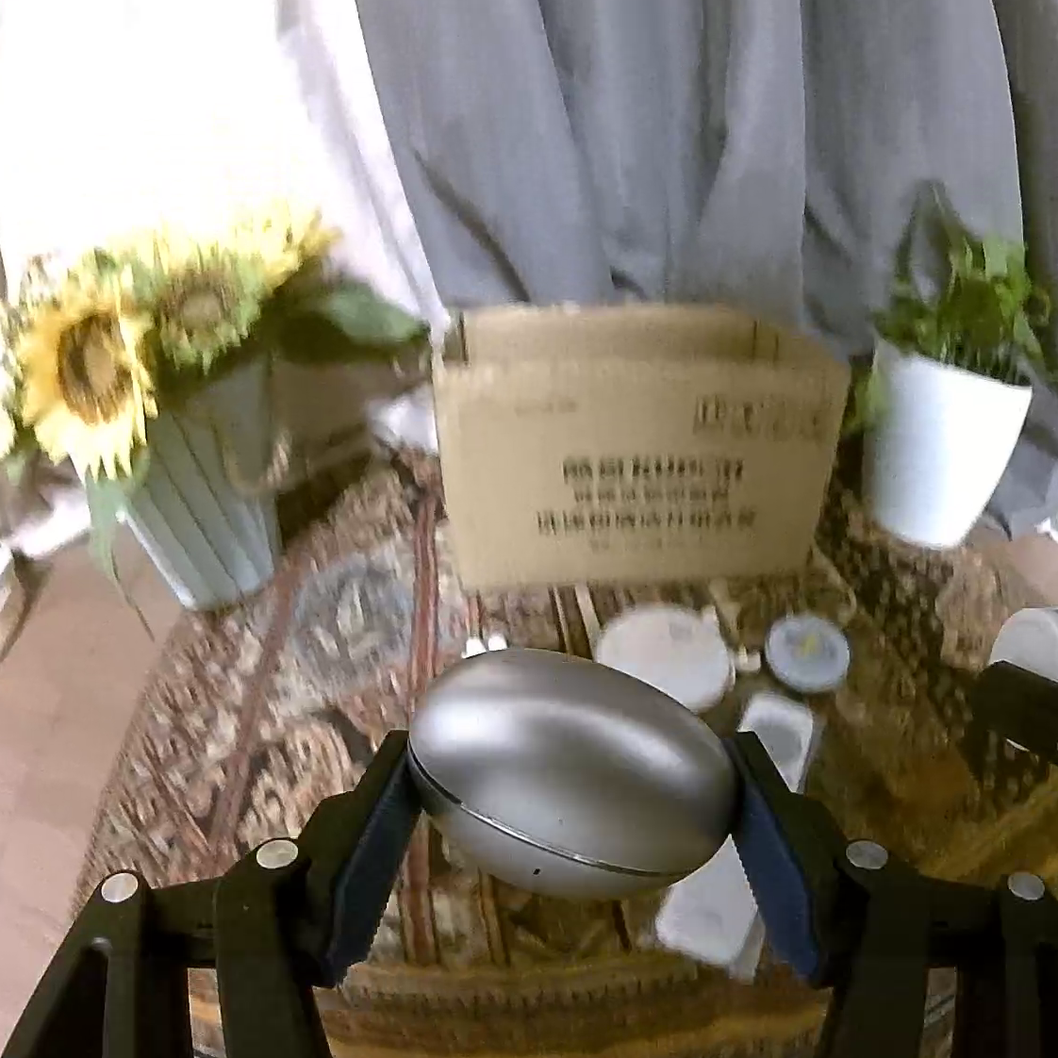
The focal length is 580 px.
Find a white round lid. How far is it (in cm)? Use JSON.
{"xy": [661, 656], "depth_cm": 28.7}
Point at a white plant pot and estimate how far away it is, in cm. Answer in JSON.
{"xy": [941, 443], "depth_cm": 35.7}
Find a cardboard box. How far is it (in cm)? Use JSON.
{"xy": [639, 443], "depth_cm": 30.4}
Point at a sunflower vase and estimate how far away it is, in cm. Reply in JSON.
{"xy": [201, 482], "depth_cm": 29.8}
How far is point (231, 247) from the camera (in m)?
0.262
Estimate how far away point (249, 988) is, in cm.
4.7
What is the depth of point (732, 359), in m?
0.413
